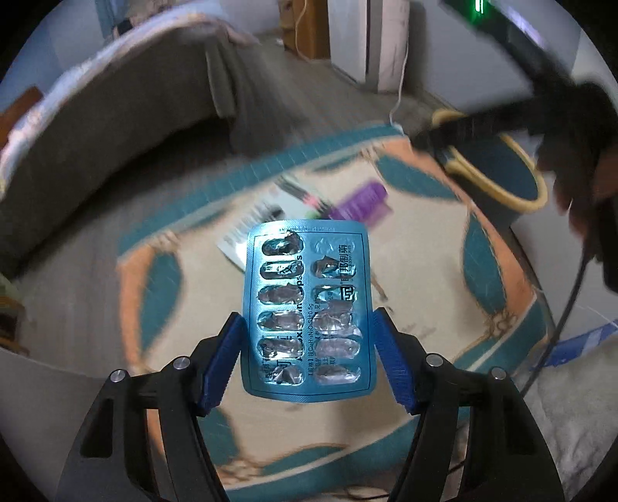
> How far do you reckon point <480, 232> is from point <207, 172>, in millimetres? Format: JSON
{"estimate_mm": 750}
> the camera and point <207, 172> more than 2000 mm apart? Format: JSON
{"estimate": false}
> which is deeper point <209, 272> or point <465, 156>
Format: JSON
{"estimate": "point <465, 156>"}
> Who's closer to the camera, point <493, 330> or point <480, 232>? Format: JSON
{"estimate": "point <493, 330>"}
> Find the distance between point <152, 278> and the camera. (Unit: millimetres) Format: JSON
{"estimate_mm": 266}
> Is point <131, 128> less than 230 mm out from the lens? Format: JSON
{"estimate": false}
> Measure the straight-line distance from point <209, 272> to point <152, 278>. (Unit: millimetres) Format: JSON
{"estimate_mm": 88}
